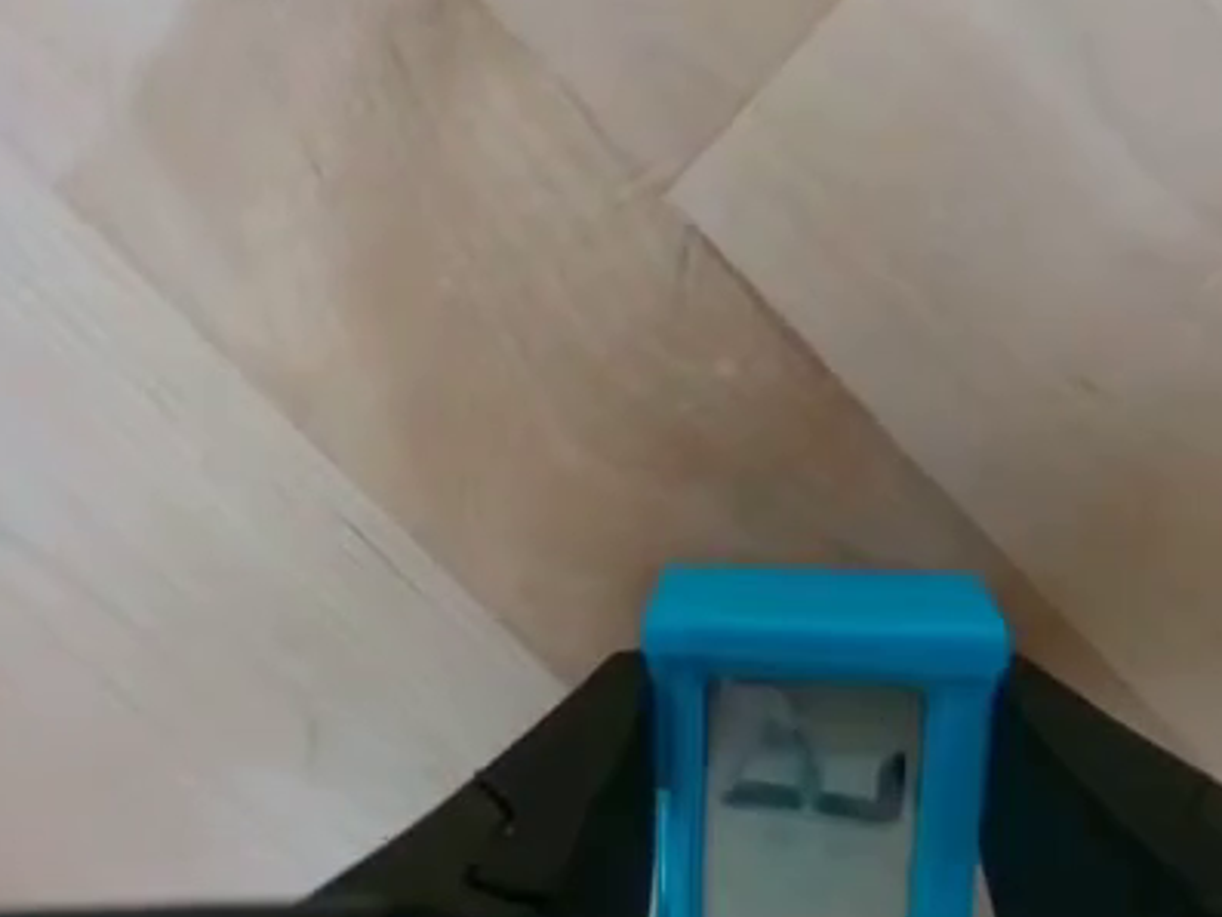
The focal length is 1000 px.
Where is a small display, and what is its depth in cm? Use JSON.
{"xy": [811, 743], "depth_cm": 9.7}
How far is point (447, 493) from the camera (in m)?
0.103
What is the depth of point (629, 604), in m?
0.104
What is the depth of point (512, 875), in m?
0.061
